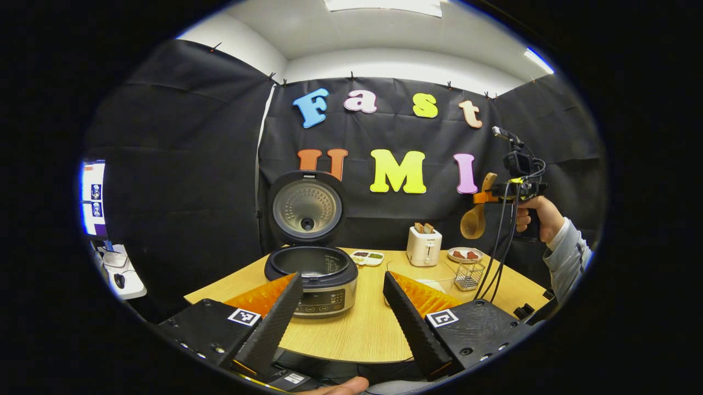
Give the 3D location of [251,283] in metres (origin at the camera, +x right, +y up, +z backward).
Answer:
(-0.322, -0.309, -0.440)

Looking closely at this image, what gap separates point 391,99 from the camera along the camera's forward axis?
1004 millimetres

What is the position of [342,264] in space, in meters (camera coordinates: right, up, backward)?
(-0.024, -0.211, -0.469)

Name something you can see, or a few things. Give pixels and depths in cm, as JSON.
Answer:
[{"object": "counter", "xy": [357, 329], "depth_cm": 29.9}]

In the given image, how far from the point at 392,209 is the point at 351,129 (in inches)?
24.74

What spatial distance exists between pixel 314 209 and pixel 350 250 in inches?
20.02

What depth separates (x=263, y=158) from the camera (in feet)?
3.467

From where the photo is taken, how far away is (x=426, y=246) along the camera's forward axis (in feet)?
2.197

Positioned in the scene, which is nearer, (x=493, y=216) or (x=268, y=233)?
(x=493, y=216)

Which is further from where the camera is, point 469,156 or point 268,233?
point 268,233

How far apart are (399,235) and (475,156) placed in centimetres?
77.7

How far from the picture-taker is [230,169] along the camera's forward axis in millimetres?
883

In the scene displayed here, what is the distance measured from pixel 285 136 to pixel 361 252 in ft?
3.158

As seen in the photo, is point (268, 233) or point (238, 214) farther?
point (268, 233)

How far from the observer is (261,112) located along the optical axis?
1.001 metres

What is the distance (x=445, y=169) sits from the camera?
97.5 cm

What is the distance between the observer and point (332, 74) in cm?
107.1

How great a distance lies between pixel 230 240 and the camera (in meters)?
0.901
